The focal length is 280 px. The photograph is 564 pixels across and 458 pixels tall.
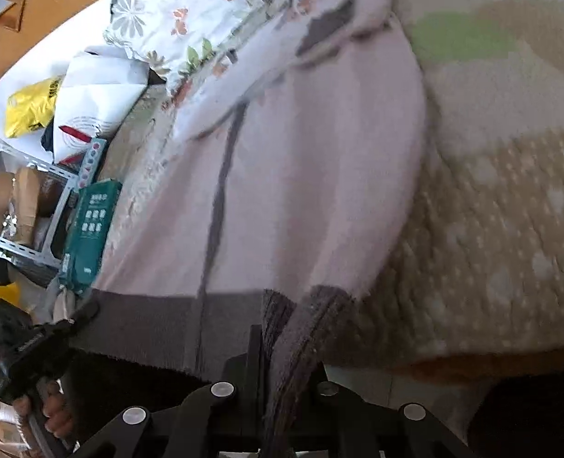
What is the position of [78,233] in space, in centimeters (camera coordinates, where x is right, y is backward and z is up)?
(-59.1, -67.2, 0.1)

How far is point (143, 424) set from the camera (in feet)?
0.186

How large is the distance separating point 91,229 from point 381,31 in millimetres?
786

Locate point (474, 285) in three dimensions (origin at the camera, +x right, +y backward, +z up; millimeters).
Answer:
(85, -102, -22)

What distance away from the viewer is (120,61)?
0.753 metres

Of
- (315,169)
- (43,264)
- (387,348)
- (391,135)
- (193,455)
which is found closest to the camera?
(193,455)

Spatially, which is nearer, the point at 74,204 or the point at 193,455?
the point at 193,455

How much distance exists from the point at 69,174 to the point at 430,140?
1299mm

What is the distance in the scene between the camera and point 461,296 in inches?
4.13

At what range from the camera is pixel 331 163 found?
17.7cm

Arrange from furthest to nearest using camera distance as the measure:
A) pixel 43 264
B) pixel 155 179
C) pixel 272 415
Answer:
pixel 43 264
pixel 155 179
pixel 272 415

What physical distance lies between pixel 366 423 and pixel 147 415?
6.2cm

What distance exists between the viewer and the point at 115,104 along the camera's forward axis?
79.4 cm

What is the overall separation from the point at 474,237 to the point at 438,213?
0.024m

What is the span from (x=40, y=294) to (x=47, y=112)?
65.9 cm

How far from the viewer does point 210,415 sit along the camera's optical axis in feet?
0.209

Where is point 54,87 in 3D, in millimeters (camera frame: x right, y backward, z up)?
(-800, -679, 545)

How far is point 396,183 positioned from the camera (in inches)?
5.37

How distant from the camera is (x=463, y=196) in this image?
0.387 feet

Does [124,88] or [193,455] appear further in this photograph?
[124,88]

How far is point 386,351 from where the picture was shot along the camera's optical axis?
12.6 cm

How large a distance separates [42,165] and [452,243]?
1.337 m
